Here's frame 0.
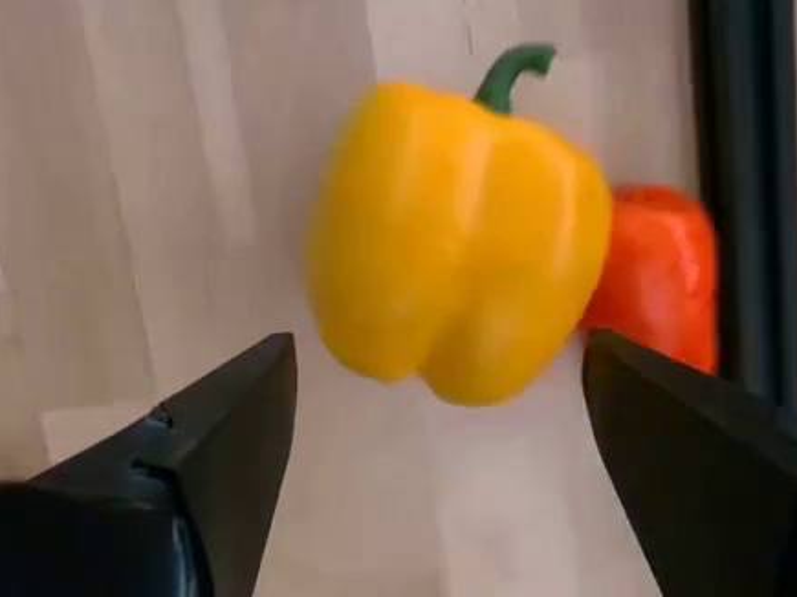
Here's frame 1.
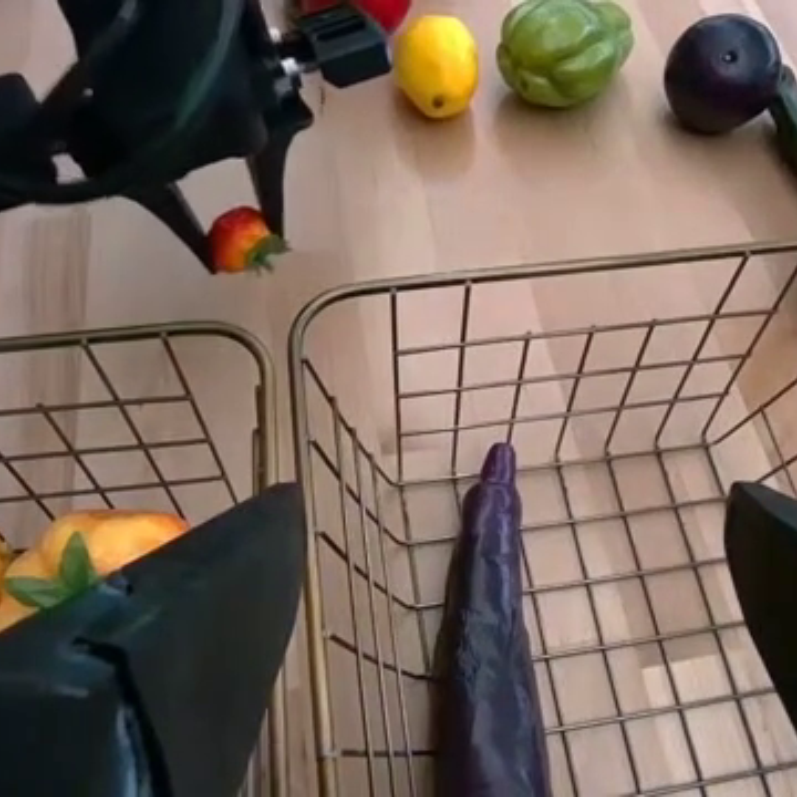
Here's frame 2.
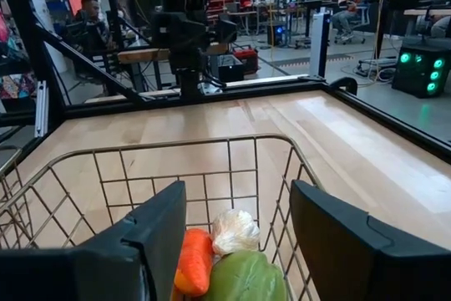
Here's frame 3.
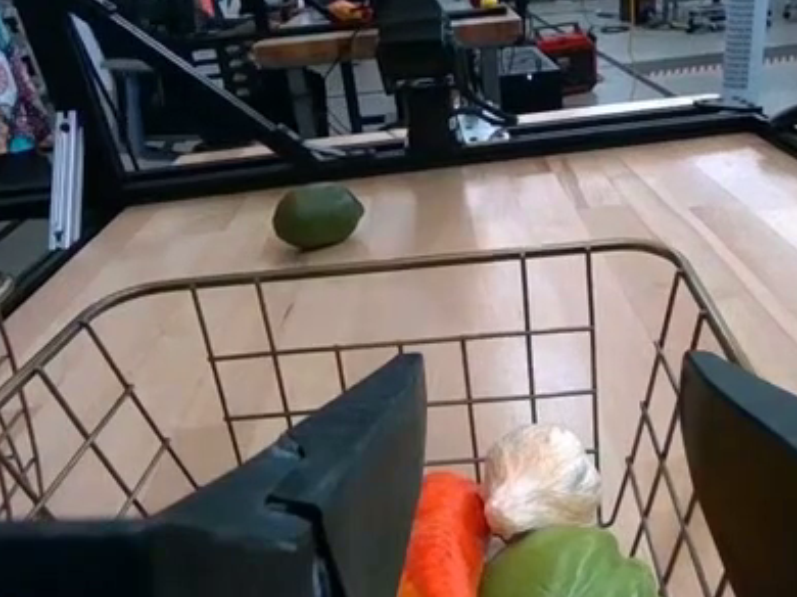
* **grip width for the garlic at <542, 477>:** 1.6 inches
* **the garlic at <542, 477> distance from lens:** 8.8 inches
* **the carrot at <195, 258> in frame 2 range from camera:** 6.9 inches
